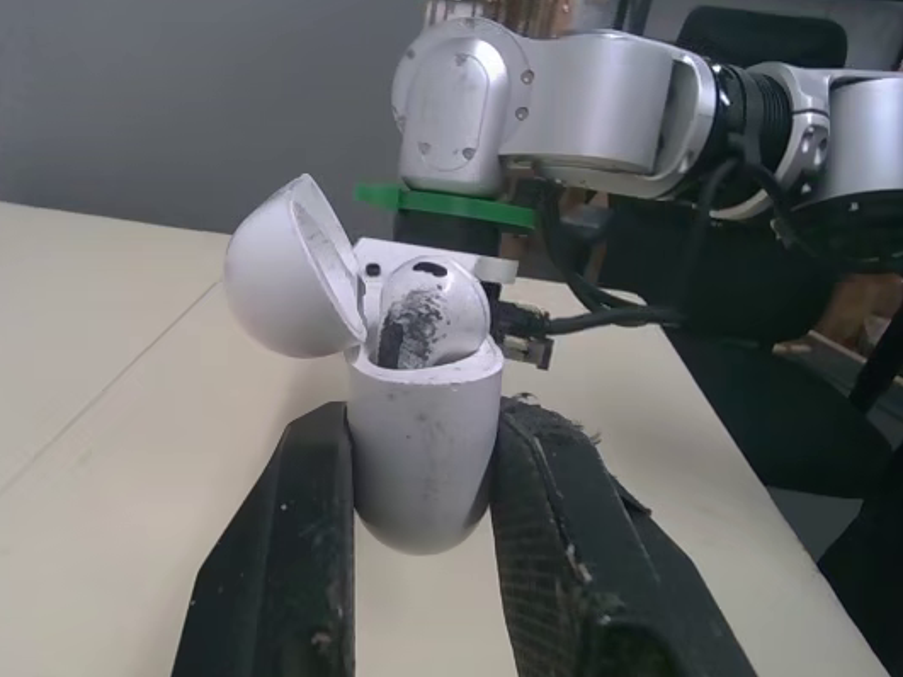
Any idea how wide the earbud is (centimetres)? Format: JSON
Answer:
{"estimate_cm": 1.3}
